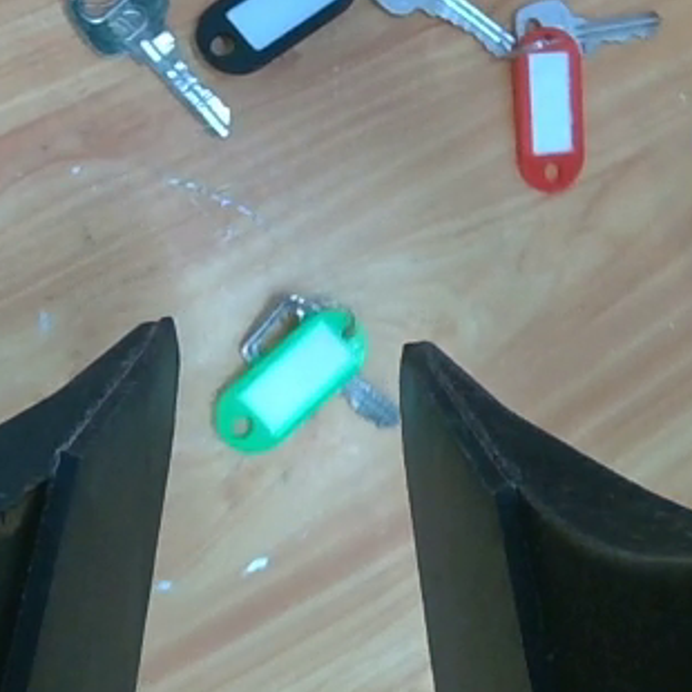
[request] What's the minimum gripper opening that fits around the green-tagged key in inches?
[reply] 0.8 inches
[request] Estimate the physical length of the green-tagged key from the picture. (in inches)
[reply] 1.9 inches
